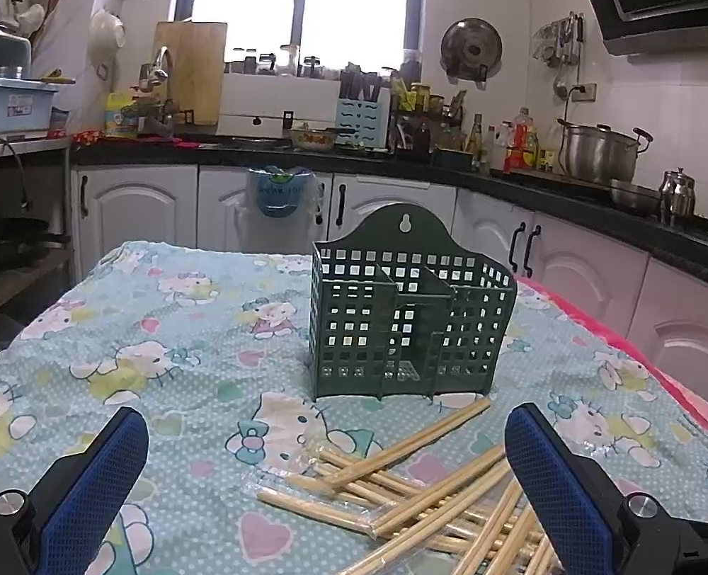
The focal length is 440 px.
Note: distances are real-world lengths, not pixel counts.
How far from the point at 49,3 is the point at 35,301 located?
1.107 m

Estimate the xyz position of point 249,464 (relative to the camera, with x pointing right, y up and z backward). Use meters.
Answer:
(-0.069, -0.120, -0.272)

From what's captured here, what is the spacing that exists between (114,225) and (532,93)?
1808 mm

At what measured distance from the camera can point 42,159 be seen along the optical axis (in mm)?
1060

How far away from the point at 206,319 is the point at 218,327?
0.025 metres

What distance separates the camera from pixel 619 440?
330 millimetres

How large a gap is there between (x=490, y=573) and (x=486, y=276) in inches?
11.08

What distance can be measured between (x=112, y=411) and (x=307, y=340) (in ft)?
0.733

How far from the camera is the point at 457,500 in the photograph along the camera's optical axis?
24.4cm

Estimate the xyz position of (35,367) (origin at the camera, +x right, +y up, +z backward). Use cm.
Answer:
(-28.9, -7.2, -31.7)

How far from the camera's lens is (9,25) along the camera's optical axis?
791mm

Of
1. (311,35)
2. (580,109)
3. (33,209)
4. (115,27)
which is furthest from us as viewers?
(311,35)

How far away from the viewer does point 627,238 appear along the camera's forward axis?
0.658 m

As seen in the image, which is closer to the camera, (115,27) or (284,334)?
(284,334)

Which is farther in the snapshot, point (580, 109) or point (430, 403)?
point (580, 109)

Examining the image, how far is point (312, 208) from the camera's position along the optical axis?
131.1cm

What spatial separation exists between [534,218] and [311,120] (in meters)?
1.111

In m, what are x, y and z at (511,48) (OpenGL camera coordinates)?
(0.763, 1.123, -1.748)

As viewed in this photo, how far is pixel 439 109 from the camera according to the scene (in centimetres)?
172.0

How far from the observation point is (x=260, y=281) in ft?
2.065

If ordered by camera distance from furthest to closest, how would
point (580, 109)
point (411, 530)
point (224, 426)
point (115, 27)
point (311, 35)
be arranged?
point (311, 35) → point (580, 109) → point (115, 27) → point (224, 426) → point (411, 530)

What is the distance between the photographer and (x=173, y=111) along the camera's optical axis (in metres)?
1.488

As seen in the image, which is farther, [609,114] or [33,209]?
[609,114]
